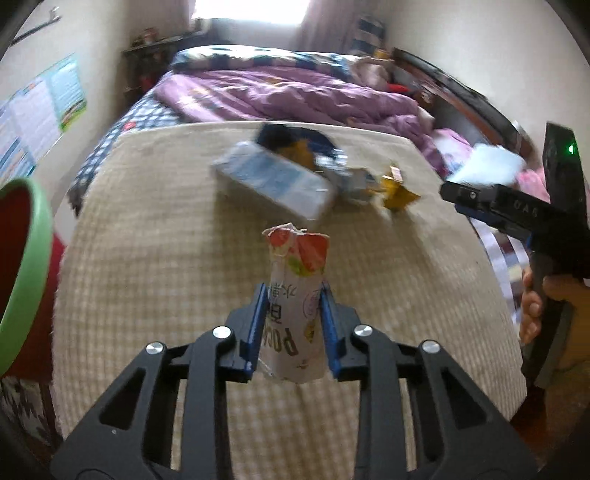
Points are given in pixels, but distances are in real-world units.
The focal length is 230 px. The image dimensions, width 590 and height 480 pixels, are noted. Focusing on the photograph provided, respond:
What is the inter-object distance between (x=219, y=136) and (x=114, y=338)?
271mm

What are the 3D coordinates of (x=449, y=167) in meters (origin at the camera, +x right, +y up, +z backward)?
(0.763, 0.314, -0.892)

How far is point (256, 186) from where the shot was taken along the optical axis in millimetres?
188

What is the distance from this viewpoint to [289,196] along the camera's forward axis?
18.6cm

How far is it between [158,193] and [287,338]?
0.651ft

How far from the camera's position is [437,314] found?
0.186m

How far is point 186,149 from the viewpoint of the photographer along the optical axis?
257mm

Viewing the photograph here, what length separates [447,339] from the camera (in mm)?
170

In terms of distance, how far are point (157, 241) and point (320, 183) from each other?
0.157 meters

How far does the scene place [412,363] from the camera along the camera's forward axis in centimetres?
6.3

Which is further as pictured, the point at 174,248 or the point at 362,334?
the point at 174,248

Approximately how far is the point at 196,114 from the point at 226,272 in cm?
99.7

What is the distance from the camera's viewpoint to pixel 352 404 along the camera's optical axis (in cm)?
13.0

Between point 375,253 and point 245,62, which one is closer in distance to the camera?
point 375,253

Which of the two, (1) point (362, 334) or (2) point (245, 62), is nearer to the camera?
(1) point (362, 334)

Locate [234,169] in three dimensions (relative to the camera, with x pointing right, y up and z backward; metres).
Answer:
(-0.053, 0.056, -0.196)

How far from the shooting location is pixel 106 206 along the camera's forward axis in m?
0.185

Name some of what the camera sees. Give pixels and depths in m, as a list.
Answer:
- dark blue bag [295,142]: 0.232 m
- beige checked cloth [148,259]: 0.167 m
- yellow wrapper [396,188]: 0.234 m
